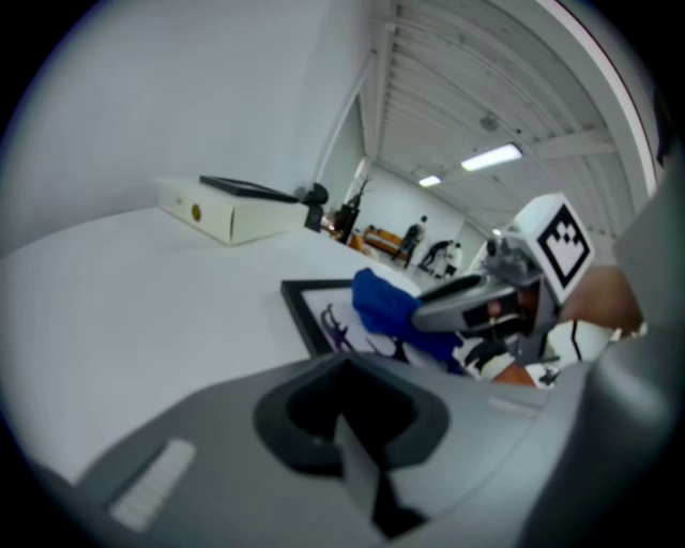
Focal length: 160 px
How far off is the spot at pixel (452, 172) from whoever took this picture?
It's 280.8 centimetres away.
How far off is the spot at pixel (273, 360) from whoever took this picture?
It's 10.6 centimetres away.
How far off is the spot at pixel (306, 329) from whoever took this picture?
It's 12.9 centimetres away.
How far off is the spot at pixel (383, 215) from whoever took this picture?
It's 447.4 centimetres away.
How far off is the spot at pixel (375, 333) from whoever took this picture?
It's 16.0 centimetres away.
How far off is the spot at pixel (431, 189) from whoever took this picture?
It's 407.5 centimetres away.
